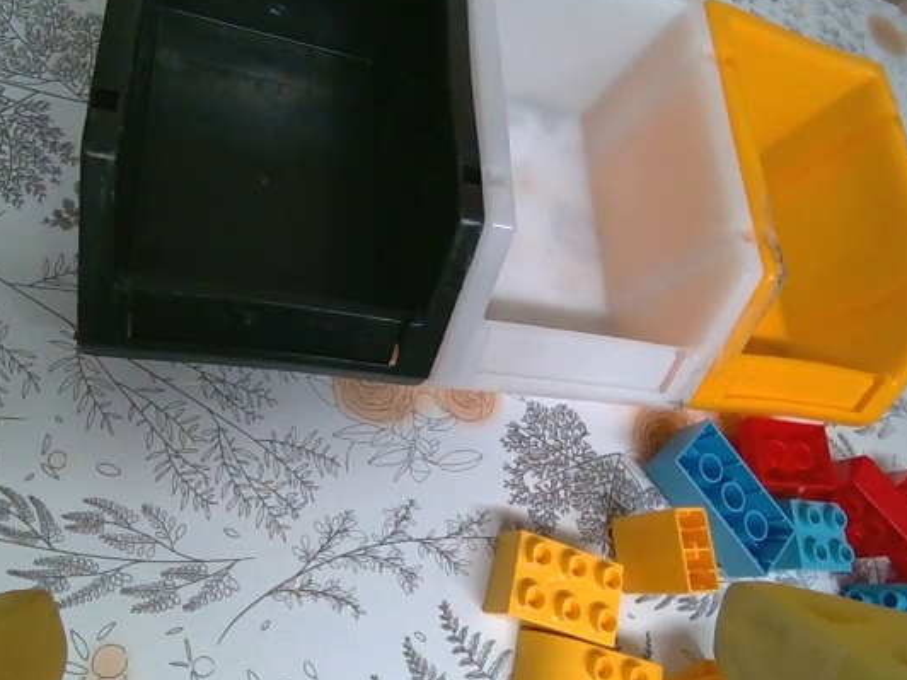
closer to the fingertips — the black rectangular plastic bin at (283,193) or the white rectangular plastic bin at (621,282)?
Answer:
black rectangular plastic bin
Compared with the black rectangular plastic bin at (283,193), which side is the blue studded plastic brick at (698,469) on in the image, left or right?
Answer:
right
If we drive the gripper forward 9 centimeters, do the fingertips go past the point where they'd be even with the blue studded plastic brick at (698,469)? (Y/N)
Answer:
N.
